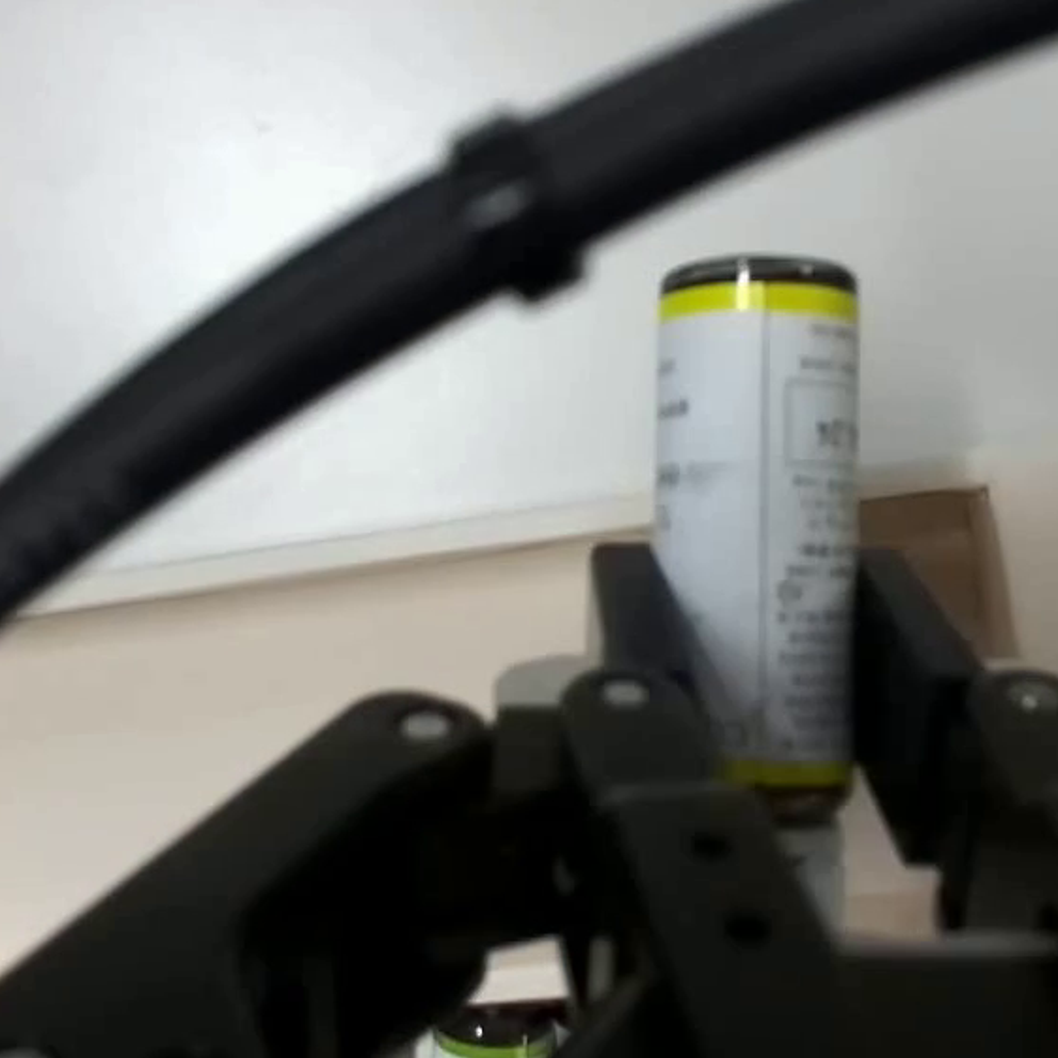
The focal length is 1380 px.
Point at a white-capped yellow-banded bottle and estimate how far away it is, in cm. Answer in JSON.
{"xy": [753, 537], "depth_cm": 15.5}
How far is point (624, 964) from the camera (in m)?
0.098
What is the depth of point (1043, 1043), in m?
0.088
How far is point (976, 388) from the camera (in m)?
0.275
